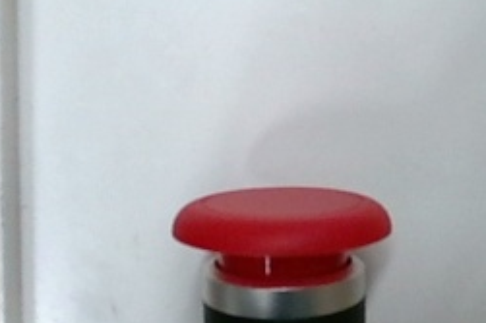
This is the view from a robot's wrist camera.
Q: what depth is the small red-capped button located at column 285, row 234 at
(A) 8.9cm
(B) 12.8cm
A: B
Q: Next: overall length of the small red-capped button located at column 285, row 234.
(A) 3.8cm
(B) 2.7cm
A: A
